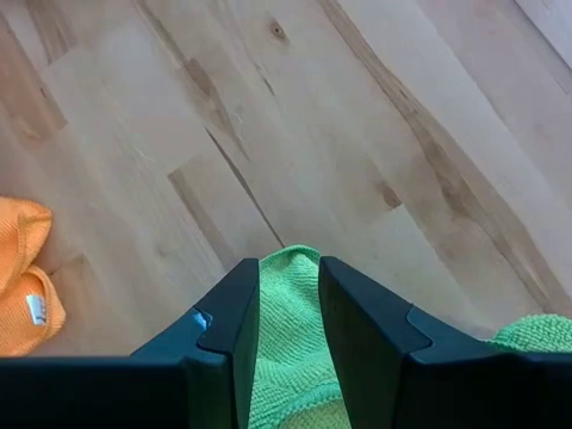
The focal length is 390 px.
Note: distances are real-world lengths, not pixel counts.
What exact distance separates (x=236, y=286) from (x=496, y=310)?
25.0cm

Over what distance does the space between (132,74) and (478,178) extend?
26.5cm

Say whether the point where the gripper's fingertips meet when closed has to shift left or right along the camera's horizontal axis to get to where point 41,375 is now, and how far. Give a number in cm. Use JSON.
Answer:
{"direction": "left", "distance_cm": 2.4}

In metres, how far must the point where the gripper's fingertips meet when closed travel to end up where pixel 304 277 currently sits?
0.113

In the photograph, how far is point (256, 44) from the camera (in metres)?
0.287

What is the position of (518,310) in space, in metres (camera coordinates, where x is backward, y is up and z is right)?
(-0.274, -0.065, 0.158)

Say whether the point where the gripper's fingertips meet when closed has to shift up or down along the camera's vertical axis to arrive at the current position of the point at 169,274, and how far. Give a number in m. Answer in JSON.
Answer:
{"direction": "down", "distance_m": 0.027}

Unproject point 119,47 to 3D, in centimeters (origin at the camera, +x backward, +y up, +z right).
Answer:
(-29.2, 13.0, -13.0)

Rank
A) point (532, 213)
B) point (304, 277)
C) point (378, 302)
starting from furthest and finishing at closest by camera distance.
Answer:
point (532, 213)
point (304, 277)
point (378, 302)

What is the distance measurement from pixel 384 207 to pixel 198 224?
5.31 inches

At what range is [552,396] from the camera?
0.037 meters

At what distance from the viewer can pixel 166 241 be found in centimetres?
28.6

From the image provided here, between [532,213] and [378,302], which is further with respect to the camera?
[532,213]

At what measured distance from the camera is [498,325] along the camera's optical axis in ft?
0.899

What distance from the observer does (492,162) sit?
27.7 cm

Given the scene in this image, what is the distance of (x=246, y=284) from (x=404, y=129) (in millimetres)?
229

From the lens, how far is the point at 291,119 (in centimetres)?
28.4

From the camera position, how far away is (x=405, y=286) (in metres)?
0.277

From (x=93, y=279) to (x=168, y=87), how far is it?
0.517 ft

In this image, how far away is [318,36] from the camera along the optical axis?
0.285 m

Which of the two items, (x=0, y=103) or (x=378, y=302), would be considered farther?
(x=0, y=103)

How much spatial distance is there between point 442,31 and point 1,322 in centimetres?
37.3

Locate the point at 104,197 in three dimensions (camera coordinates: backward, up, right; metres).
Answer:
(-0.289, 0.013, -0.140)

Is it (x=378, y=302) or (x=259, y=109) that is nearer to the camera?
(x=378, y=302)

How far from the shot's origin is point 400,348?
6.3 centimetres

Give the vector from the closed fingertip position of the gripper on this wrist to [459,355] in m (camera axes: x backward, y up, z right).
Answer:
(0.050, -0.003, 0.023)

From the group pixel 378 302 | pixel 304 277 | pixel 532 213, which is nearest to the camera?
pixel 378 302
